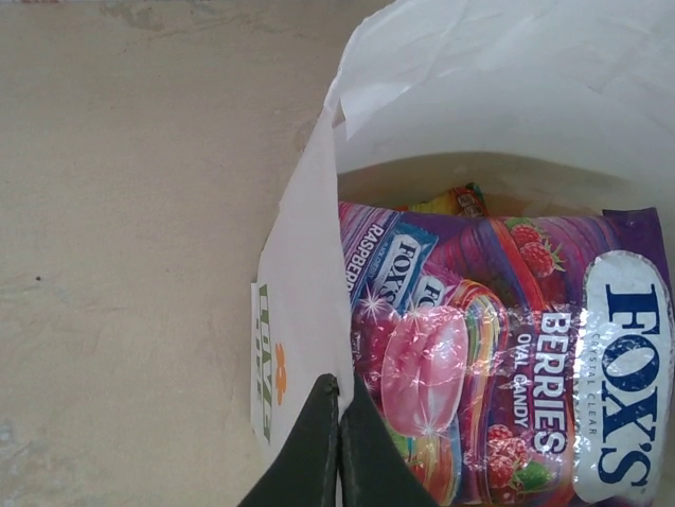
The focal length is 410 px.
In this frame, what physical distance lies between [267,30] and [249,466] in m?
0.371

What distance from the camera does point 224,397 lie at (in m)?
0.310

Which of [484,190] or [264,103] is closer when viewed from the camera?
[484,190]

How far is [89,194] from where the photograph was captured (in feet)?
1.070

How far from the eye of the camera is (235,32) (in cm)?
37.2

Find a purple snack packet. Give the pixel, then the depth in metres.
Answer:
[508,349], 0.150 metres

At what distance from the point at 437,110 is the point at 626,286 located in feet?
0.319

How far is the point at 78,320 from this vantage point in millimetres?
307

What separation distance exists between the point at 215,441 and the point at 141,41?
0.340m

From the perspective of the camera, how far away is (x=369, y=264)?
0.152 meters

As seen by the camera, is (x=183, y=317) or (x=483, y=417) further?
(x=183, y=317)

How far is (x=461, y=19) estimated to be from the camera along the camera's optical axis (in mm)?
123

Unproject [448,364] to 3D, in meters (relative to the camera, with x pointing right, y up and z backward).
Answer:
(0.041, -0.041, -0.152)

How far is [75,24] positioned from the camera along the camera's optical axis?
353mm

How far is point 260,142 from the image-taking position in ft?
1.164

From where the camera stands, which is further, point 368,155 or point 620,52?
point 368,155

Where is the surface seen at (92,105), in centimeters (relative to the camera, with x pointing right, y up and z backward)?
(-20.6, 12.4, -34.1)
